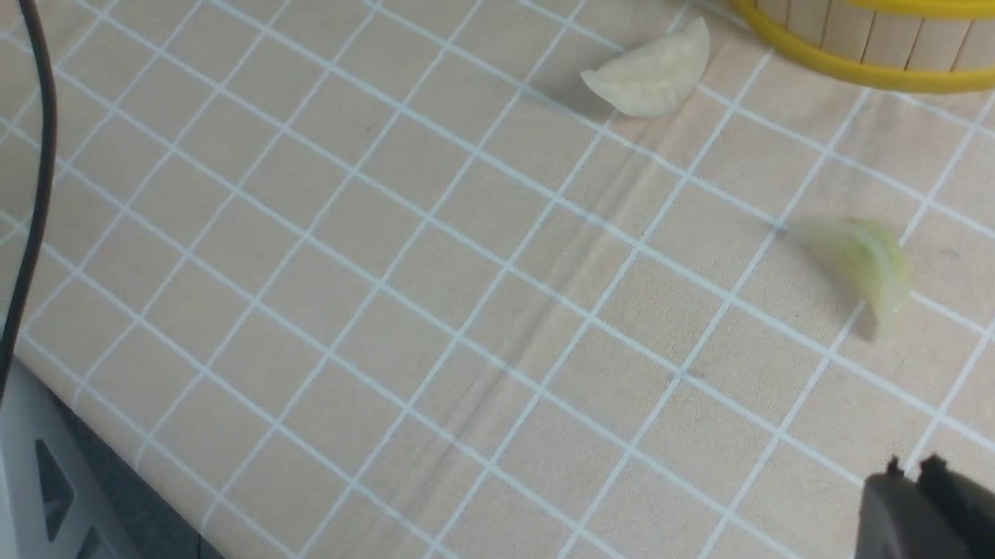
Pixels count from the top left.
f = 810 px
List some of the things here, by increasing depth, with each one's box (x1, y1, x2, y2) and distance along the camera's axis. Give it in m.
green vegetable wedge: [789, 217, 911, 328]; 0.324 m
white vegetable slice: [581, 17, 710, 118]; 0.372 m

